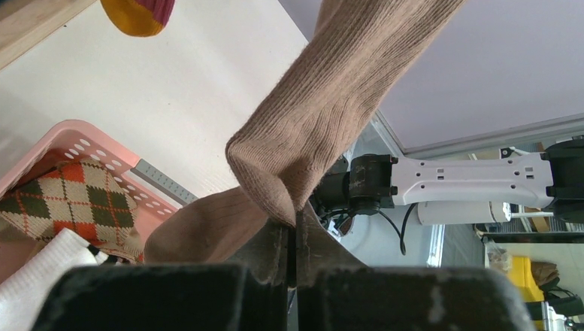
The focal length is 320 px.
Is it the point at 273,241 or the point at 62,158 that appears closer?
the point at 273,241

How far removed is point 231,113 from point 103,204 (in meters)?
0.230

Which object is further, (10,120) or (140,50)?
(140,50)

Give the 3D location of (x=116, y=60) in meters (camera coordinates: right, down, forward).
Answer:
(-0.201, -0.120, 0.370)

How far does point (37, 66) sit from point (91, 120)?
0.066 m

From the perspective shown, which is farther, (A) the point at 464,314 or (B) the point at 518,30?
(B) the point at 518,30

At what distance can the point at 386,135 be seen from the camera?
0.811 metres

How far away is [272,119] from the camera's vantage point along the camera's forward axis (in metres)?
0.096

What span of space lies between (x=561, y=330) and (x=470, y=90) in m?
2.063

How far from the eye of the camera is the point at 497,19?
21.91 inches

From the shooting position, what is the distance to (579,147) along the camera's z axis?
38.9 cm

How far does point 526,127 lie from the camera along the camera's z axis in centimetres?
68.7

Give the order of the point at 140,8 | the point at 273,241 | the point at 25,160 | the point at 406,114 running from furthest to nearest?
the point at 406,114, the point at 140,8, the point at 25,160, the point at 273,241

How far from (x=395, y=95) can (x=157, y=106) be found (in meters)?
0.549

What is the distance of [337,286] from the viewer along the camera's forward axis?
0.032m

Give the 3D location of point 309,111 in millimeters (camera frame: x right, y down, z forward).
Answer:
(5, -17, 101)

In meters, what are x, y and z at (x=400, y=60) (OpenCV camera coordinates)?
(0.036, -0.035, 0.107)

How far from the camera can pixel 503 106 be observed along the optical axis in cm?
67.2

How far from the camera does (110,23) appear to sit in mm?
372

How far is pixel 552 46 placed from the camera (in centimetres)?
55.6

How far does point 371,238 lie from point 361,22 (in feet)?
2.133

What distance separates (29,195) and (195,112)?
21.8cm

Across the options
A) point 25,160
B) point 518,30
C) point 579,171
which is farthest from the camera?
point 518,30
